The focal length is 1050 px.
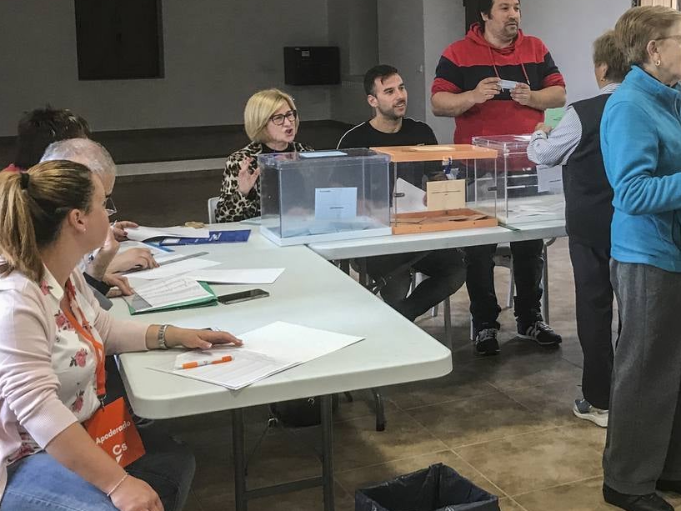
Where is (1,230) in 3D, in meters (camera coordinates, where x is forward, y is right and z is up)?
(2.10, -0.66, 0.05)

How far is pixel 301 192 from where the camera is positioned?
3761 millimetres

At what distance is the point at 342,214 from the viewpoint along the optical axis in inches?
150

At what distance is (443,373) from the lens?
2.34m

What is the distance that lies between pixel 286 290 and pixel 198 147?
10306 millimetres

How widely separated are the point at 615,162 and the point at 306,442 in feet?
3.92

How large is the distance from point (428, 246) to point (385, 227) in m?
0.20

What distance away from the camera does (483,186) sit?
404 centimetres

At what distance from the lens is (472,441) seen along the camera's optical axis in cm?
374

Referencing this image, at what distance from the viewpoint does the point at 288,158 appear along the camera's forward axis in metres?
3.86

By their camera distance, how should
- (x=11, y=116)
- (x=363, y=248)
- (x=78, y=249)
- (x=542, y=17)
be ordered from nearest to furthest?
(x=78, y=249)
(x=363, y=248)
(x=542, y=17)
(x=11, y=116)

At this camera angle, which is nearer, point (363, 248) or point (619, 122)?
point (619, 122)

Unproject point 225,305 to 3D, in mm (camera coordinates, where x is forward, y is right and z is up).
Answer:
(2900, -313, -137)

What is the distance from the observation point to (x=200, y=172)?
1180 centimetres

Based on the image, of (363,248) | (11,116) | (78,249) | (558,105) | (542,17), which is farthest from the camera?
(11,116)

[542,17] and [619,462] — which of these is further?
[542,17]

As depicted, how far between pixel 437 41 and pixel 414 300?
293 inches

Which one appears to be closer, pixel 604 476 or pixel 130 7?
pixel 604 476

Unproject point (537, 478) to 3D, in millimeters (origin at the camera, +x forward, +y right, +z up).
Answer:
(3393, 641, -726)

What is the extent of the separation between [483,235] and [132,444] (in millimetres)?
1783

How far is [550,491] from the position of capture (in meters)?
3.28

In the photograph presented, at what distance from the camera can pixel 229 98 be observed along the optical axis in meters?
15.0

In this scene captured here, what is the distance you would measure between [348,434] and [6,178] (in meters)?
2.02
